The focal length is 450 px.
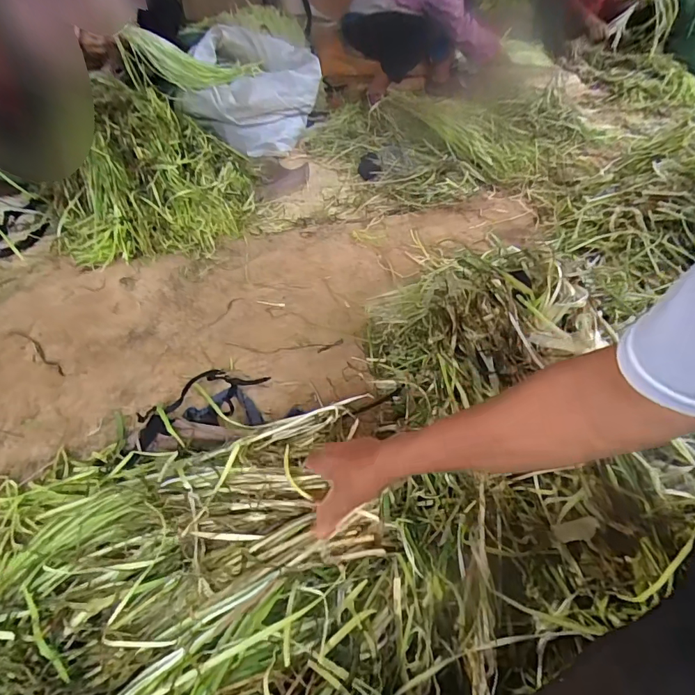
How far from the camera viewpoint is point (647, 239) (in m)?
1.147

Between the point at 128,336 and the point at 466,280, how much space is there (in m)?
0.701

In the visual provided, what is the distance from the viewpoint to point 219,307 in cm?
104.8

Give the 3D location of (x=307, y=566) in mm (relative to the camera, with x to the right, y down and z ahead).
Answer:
(-47, 259, 536)

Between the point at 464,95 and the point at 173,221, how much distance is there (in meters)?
1.430

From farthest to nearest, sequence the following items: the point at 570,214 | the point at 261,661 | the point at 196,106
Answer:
the point at 196,106, the point at 570,214, the point at 261,661

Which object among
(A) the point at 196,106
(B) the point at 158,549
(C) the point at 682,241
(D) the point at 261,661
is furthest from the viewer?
(A) the point at 196,106

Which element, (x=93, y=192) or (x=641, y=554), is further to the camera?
(x=93, y=192)

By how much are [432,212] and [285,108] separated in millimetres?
671

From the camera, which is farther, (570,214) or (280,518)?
(570,214)

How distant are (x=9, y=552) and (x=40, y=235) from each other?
873 mm

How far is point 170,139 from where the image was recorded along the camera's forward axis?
3.867ft

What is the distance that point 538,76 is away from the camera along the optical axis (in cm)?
231.5

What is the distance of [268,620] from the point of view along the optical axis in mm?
503

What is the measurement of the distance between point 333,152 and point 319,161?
4.92 inches

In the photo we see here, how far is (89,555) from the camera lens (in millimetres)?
534

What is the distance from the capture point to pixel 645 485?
53.0cm

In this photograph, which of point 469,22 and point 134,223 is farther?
point 469,22

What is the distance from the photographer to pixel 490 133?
1.747 metres

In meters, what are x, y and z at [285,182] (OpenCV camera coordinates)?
(-0.197, -0.524, 1.435)

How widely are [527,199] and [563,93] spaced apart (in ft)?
3.616

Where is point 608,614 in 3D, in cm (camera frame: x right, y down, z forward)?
(29.6, 30.3, 51.3)

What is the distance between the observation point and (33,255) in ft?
3.808
